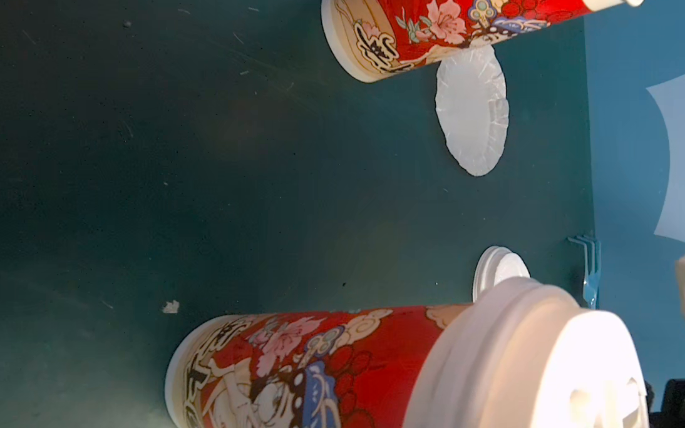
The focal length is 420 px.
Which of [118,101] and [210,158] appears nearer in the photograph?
[118,101]

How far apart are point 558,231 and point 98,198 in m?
0.476

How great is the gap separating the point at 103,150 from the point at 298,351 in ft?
0.413

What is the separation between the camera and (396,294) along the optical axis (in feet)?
0.988

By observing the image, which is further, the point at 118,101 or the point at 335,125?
the point at 335,125

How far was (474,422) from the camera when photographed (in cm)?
7.0

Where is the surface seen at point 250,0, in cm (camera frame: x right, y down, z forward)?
(-4.4, -10.4, 25.1)

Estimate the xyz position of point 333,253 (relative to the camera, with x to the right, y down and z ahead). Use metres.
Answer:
(-0.003, 0.025, 0.270)

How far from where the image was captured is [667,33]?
571mm

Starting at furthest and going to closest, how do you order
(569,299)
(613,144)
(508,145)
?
(613,144) > (508,145) > (569,299)

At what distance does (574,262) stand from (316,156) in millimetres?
429

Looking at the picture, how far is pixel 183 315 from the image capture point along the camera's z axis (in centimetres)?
21.3

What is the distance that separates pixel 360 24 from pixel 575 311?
21.5 centimetres

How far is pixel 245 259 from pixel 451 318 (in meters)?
0.156

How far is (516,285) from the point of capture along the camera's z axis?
0.089m

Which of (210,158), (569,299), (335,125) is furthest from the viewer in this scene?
(335,125)

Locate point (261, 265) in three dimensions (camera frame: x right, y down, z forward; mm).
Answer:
(-41, 28, 239)

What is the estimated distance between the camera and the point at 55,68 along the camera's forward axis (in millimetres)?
196

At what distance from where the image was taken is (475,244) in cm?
37.0

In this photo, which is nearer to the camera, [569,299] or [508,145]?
[569,299]

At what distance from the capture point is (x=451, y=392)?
3.00 inches

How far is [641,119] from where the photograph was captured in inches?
23.49

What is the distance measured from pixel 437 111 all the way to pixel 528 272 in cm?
18.9
